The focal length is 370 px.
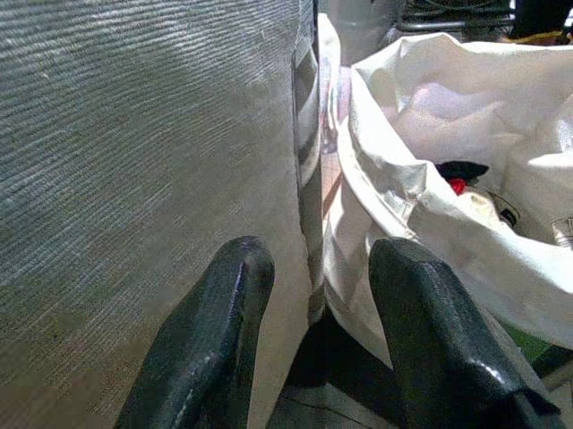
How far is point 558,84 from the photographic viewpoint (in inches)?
17.88

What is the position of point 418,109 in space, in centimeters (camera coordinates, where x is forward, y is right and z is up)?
(53.2, 19.3, 16.2)

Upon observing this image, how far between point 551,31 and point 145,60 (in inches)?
46.54

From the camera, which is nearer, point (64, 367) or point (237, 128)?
point (64, 367)

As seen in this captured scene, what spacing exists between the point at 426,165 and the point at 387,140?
0.058m

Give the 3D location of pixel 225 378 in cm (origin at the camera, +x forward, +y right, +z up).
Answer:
(6.0, -1.0, -2.7)

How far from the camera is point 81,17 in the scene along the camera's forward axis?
8.7cm

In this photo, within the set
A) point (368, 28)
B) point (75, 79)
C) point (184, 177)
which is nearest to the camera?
point (75, 79)

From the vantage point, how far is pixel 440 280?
0.069 meters

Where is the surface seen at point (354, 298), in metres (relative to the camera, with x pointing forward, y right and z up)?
(0.466, 0.086, -0.102)

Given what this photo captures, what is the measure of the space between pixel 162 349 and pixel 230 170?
113mm

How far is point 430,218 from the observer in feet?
0.934

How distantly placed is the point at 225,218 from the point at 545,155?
1.652ft

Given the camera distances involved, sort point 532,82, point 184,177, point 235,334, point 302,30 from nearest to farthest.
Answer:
1. point 235,334
2. point 184,177
3. point 302,30
4. point 532,82

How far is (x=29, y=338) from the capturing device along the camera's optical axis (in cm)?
9.6

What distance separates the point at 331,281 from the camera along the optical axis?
50.8 cm

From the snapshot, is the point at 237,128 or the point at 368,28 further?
the point at 368,28

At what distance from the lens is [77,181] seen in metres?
0.096

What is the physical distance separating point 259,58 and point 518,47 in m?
0.421

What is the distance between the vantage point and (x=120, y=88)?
101 millimetres

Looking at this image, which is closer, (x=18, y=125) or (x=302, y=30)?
(x=18, y=125)

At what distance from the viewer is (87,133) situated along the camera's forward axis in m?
0.096

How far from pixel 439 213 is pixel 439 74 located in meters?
0.299
